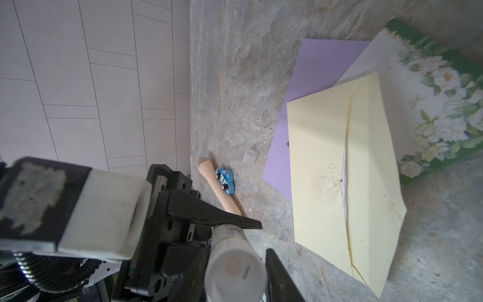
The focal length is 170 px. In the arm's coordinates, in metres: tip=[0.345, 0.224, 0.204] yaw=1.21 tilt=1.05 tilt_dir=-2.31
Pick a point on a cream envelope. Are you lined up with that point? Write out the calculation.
Cream envelope: at (337, 116)
Spot straight below the gripper: (366, 198)
Offset right in the picture ≈ -0.035 m
Offset up in the picture ≈ 0.084 m
Picture right, in the arm's axes = (cos(yaw), sin(yaw)) = (cos(1.21), sin(1.21)) = (0.353, 0.936)
Picture up, in the arm's axes = (-sin(yaw), cos(yaw)) = (-0.936, 0.353)
Move = offset right * picture right + offset up * picture up = -0.035 * (0.353, 0.936) + 0.084 * (-0.936, 0.353) = (-0.091, -0.003) m
Goal = tip + move = (0.345, 0.224) + (-0.091, -0.003) = (0.254, 0.221) m
Distance to move = sqrt((-0.091)^2 + (-0.003)^2) = 0.091 m
Lined up (within 0.02 m)? 0.091 >= 0.02, so no
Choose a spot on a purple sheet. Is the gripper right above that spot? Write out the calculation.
Purple sheet: at (326, 58)
Spot straight below the gripper: (366, 198)
Offset right in the picture ≈ -0.057 m
Offset up in the picture ≈ 0.155 m
Picture right, in the arm's axes = (cos(yaw), sin(yaw)) = (cos(1.21), sin(1.21)) = (0.353, 0.936)
Picture up, in the arm's axes = (-sin(yaw), cos(yaw)) = (-0.936, 0.353)
Move = offset right * picture right + offset up * picture up = -0.057 * (0.353, 0.936) + 0.155 * (-0.936, 0.353) = (-0.165, 0.001) m
Goal = tip + move = (0.345, 0.224) + (-0.165, 0.001) = (0.180, 0.225) m
Distance to move = sqrt((-0.165)^2 + 0.001^2) = 0.165 m
Lined up (within 0.02 m)? 0.165 >= 0.02, so no
